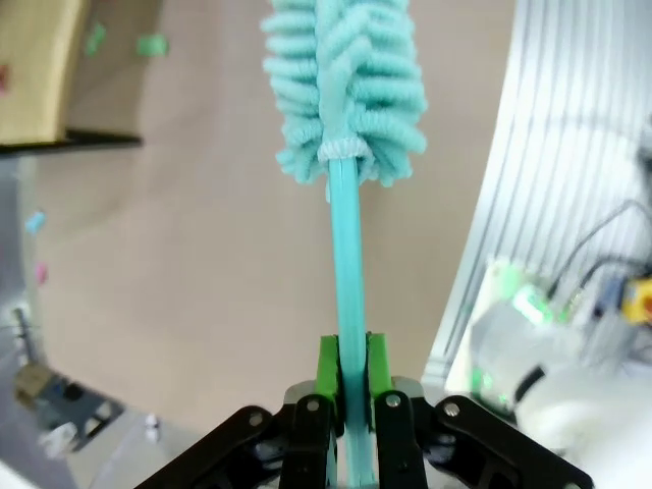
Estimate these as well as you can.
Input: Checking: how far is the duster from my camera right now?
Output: 11.2 cm
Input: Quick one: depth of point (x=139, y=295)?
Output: 44.8 cm
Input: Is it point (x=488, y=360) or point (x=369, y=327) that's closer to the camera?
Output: point (x=369, y=327)
